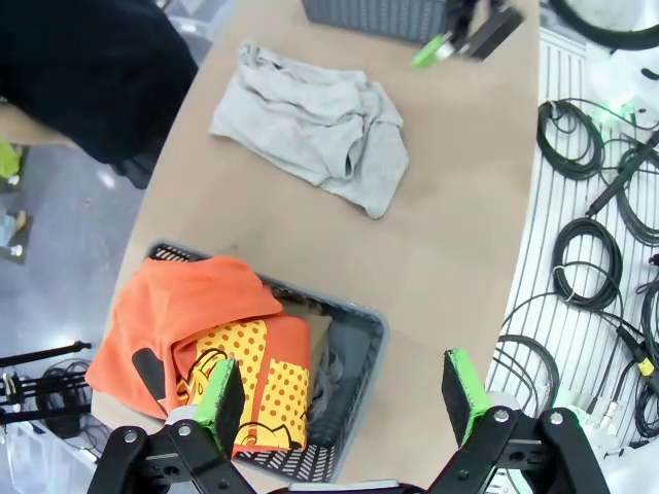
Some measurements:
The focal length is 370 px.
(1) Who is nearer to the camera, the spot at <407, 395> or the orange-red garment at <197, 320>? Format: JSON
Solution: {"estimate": "orange-red garment at <197, 320>"}
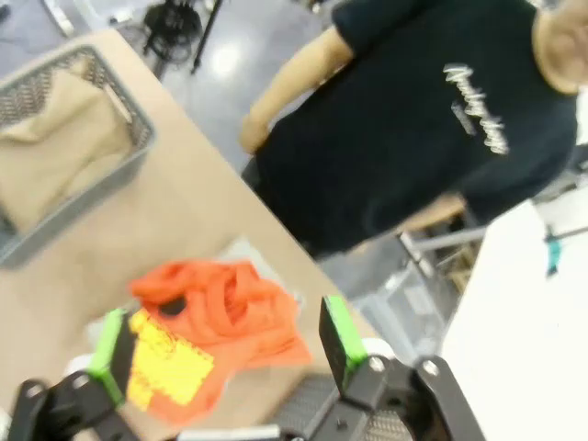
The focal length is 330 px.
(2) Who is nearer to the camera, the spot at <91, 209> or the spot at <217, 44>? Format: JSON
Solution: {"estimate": "spot at <91, 209>"}
